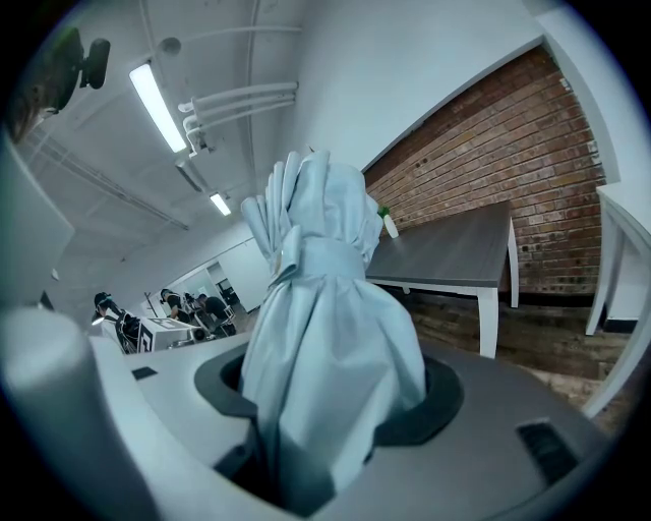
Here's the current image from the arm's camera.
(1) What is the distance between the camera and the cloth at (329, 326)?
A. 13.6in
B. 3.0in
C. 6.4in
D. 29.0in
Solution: B
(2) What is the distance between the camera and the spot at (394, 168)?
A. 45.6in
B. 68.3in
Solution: A
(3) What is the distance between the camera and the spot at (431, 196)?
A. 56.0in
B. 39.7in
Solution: B
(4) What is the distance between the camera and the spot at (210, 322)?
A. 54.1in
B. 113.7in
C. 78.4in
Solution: B
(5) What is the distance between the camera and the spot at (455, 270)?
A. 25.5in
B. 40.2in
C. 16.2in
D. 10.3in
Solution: C
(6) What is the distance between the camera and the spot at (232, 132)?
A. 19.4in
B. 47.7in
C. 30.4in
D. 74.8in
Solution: D
